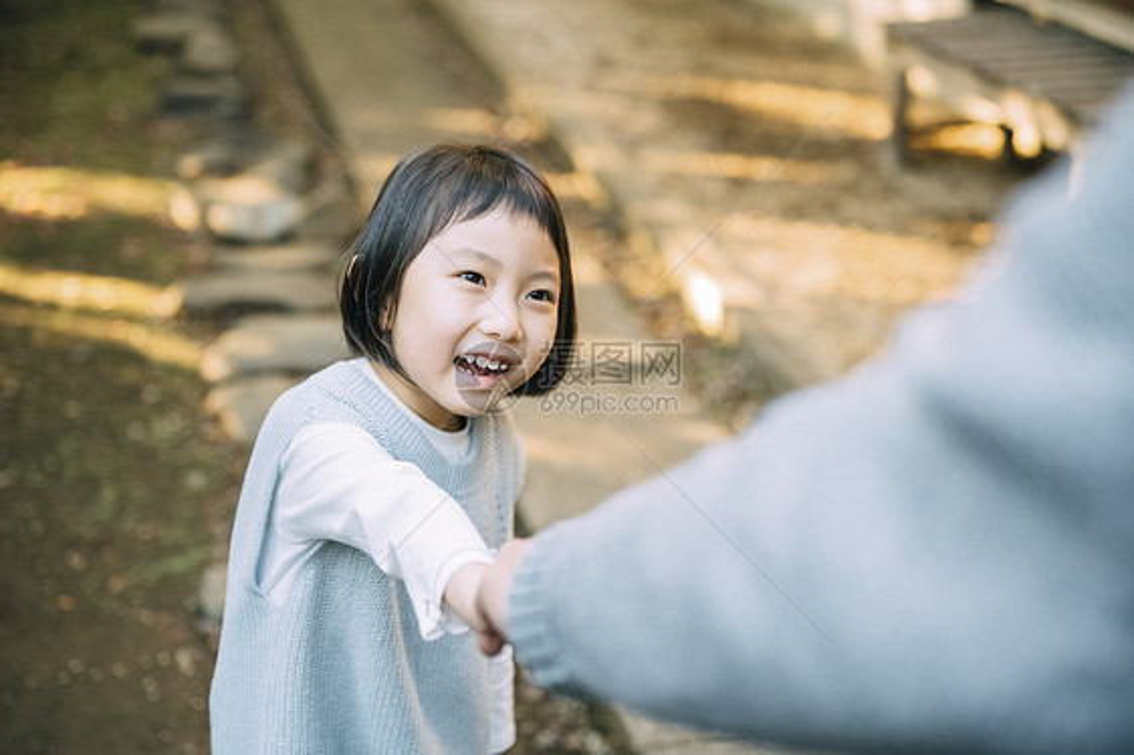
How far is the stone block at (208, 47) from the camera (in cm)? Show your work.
Edge pixels: (180, 54), (237, 54)
True size ≈ 32.8 cm
Size in pixels = 237 − 180 = 57 px
Focal length ≈ 1080 px
Depth = focal length × true size / size in pixels = 1080 × 32.8 / 57 = 621.5 cm
